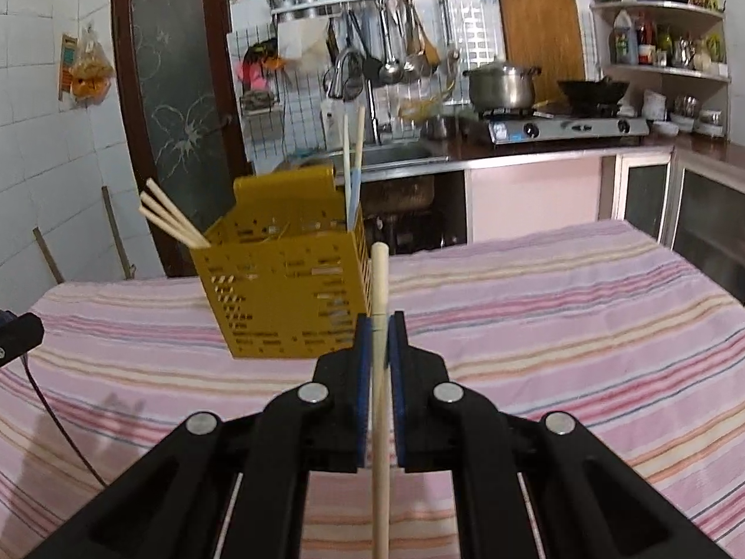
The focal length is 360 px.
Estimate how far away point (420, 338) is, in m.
0.336
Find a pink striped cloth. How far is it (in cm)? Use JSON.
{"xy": [590, 320], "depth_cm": 31.0}
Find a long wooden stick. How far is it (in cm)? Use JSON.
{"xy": [381, 254], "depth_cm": 14.5}
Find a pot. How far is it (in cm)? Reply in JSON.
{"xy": [499, 84], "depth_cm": 112.1}
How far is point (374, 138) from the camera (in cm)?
146.6
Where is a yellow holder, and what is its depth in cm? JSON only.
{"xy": [282, 270], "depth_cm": 29.7}
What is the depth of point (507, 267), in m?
0.424
